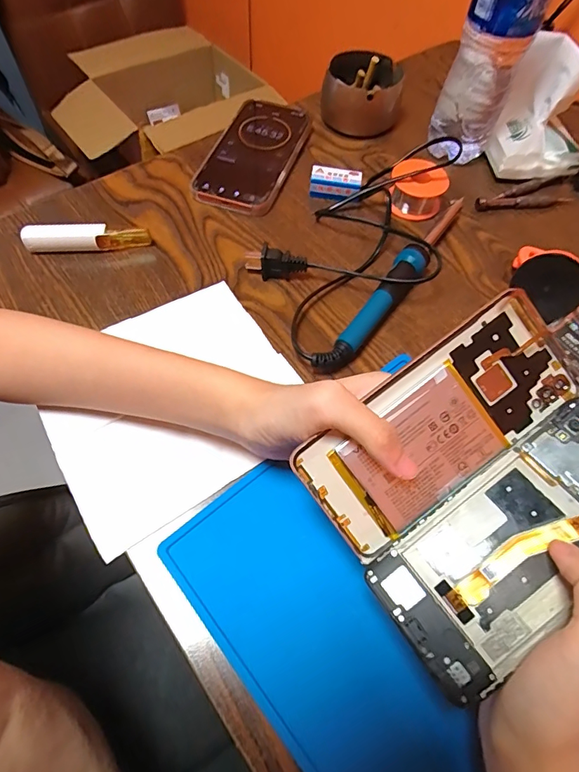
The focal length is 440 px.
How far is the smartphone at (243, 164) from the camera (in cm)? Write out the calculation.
Edges: (282, 104), (225, 208)
True size parallel to the image plane ≈ 12.3 cm
Size in the image = √((282 − 225)² + (208 − 104)²) = 119 px
Distance from the camera = focal length × true size ÷ size in the image = 440 × 12.3 ÷ 119 = 45.5 cm
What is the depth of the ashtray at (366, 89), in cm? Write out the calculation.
Edges: (361, 50), (361, 138)
True size parallel to the image plane ≈ 9.9 cm
Size in the image = 138 − 50 = 88 px
Distance from the camera = focal length × true size ÷ size in the image = 440 × 9.9 ÷ 88 = 49.5 cm
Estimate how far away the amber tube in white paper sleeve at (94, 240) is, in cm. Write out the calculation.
Edges: (20, 239), (151, 236)
True size parallel to the image plane ≈ 11.5 cm
Size in the image = √((151 − 20)² + (239 − 236)²) = 131 px
Distance from the camera = focal length × true size ÷ size in the image = 440 × 11.5 ÷ 131 = 38.6 cm
